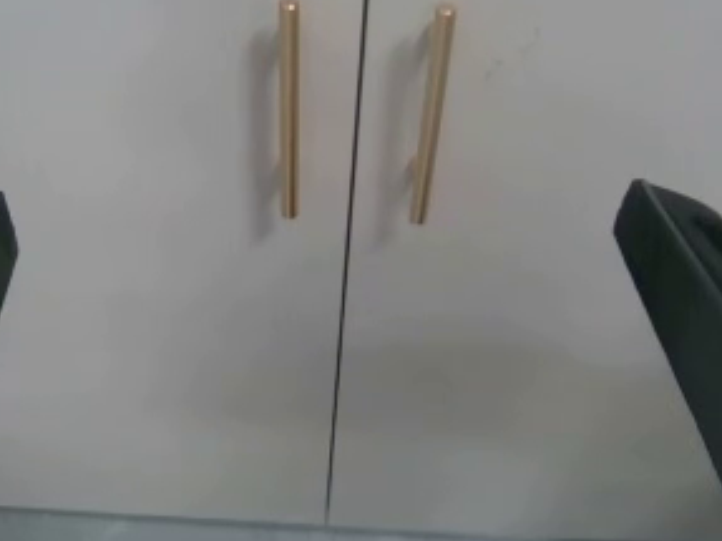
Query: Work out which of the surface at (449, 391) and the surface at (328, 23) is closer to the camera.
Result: the surface at (328, 23)
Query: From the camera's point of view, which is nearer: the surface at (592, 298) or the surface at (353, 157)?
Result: the surface at (353, 157)
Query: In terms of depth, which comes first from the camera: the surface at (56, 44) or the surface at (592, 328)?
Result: the surface at (56, 44)
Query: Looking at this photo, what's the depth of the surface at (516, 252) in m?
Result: 0.573 meters
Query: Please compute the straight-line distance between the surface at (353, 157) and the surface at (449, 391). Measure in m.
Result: 0.257 meters
